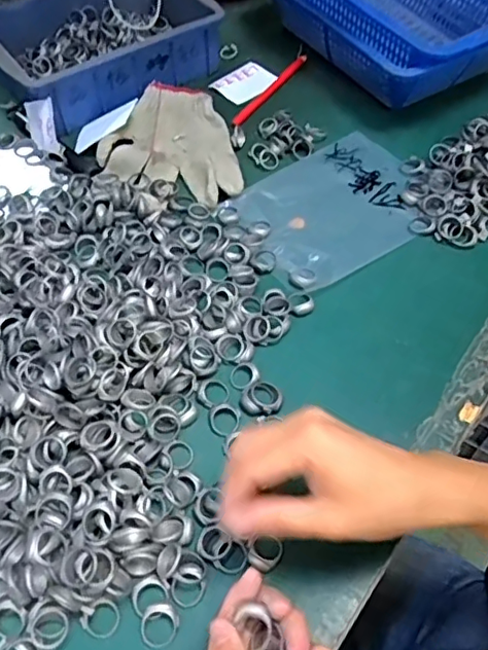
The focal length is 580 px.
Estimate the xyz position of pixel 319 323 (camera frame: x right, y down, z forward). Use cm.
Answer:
(6.2, -0.1, 47.7)

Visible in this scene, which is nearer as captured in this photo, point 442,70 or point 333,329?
point 333,329

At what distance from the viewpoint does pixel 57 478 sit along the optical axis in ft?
1.268

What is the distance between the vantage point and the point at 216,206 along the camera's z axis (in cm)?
55.7

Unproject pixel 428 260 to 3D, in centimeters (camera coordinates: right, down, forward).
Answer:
(16.6, -5.8, 51.5)

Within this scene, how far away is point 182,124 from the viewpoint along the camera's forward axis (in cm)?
63.5

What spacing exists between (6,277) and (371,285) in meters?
0.310

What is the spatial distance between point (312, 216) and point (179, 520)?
11.93 inches

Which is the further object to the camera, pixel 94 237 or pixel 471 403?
pixel 94 237

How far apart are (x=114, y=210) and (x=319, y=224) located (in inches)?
7.60

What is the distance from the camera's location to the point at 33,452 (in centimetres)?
39.8

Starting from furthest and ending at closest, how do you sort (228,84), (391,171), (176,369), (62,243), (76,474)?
(228,84)
(391,171)
(62,243)
(176,369)
(76,474)

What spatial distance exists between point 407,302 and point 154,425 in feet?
0.758

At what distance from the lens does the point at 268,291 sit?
49.2cm

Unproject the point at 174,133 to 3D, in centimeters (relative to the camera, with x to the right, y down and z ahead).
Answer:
(-7.6, -21.0, 62.6)

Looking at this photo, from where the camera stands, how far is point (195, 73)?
690 mm

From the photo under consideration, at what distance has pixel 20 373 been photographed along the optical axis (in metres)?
0.434

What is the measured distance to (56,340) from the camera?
0.441m

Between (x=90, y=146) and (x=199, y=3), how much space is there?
0.826ft

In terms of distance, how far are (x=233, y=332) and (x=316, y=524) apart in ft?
0.633

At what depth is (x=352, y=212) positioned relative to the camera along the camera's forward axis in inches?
21.99

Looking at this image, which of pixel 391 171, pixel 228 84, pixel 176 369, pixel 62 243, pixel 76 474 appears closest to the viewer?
pixel 76 474

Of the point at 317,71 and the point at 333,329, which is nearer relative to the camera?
the point at 333,329
